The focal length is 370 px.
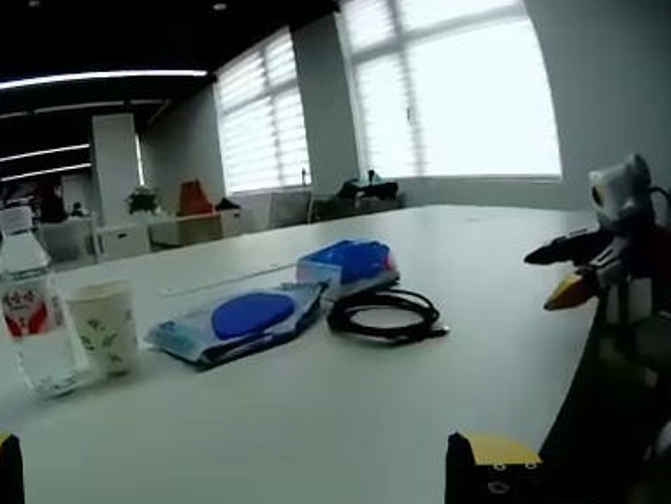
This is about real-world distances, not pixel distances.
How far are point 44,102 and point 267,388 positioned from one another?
5599mm

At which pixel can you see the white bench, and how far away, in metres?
(267, 471), 0.190 metres

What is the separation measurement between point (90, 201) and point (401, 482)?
6106 millimetres

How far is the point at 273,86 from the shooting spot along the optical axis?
4.033m

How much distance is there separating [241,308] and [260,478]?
0.882ft

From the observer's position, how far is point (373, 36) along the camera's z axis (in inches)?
117.83

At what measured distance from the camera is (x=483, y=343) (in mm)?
348

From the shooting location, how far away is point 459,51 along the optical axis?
2.452 m

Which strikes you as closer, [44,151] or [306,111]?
[306,111]

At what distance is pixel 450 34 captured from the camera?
96.90 inches

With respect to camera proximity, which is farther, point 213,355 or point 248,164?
point 248,164

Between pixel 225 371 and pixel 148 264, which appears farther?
pixel 148 264

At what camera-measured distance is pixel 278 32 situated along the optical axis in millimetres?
3781

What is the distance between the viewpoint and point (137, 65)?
12.793ft

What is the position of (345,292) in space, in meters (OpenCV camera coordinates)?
(0.014, 0.055, 0.508)

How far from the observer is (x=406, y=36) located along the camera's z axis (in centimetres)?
274.7

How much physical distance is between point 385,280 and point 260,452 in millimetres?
380

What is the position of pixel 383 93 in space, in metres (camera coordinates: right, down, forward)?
(0.485, -1.380, 3.074)
